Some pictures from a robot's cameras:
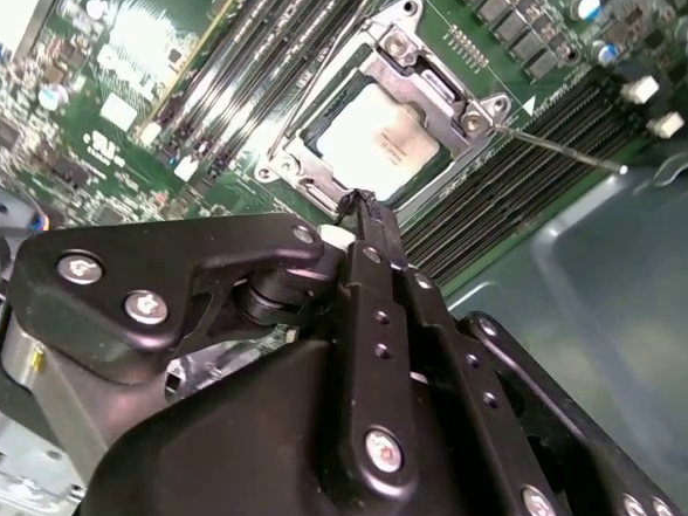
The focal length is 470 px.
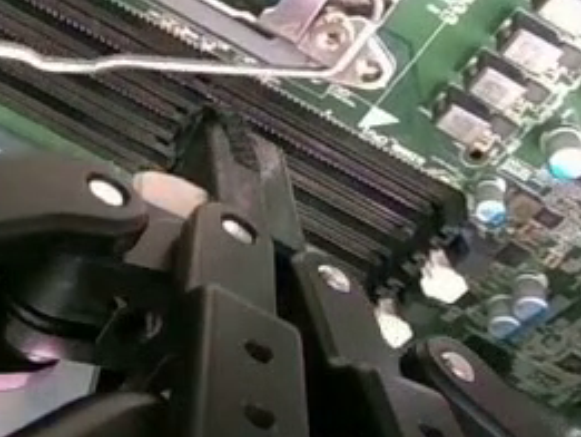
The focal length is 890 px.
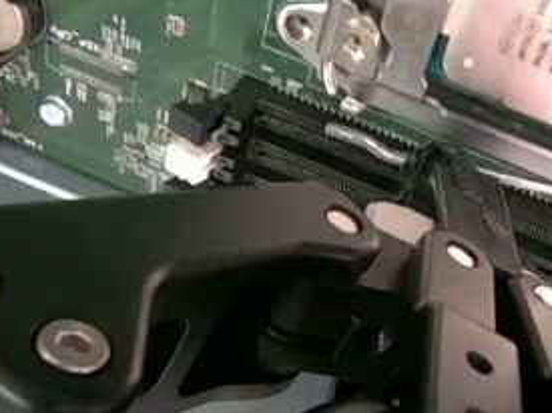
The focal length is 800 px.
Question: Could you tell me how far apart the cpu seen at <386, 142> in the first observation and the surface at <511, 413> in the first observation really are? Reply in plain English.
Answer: roughly 14.1 cm

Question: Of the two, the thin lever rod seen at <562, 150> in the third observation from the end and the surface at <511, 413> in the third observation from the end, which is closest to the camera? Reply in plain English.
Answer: The surface at <511, 413> in the third observation from the end, I think.

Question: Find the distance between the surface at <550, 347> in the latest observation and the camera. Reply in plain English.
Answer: Its depth is about 10.9 cm.

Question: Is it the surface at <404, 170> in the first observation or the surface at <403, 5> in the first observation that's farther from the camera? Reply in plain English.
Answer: The surface at <404, 170> in the first observation, it's more distant.

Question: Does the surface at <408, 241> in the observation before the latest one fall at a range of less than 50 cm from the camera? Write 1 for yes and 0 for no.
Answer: 1

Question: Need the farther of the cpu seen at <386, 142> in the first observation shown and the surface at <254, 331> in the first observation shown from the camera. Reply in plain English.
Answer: The cpu seen at <386, 142> in the first observation shown, I'd say.

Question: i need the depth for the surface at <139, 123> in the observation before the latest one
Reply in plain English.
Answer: Looks like 20.6 cm.

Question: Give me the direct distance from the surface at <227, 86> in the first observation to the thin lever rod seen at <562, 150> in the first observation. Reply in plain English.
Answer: I get 15.1 cm.

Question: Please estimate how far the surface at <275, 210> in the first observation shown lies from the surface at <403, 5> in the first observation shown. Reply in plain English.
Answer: My estimate is 10.8 cm.

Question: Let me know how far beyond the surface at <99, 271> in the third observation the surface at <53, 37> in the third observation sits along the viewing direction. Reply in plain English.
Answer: 9.7 cm behind.

